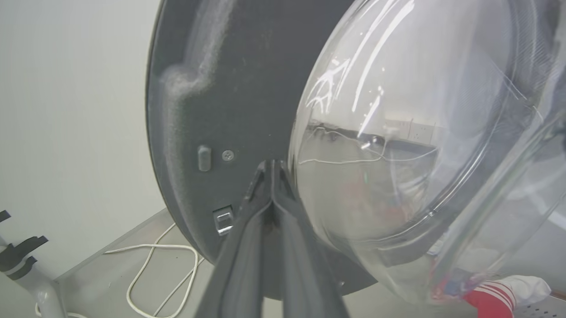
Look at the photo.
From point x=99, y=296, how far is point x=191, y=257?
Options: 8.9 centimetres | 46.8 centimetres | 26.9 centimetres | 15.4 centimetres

26.9 centimetres

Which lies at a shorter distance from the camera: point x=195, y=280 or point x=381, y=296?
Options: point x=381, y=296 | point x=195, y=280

point x=381, y=296

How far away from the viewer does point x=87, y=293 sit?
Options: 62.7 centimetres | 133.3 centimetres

62.7 centimetres

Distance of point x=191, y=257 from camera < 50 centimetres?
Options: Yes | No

No

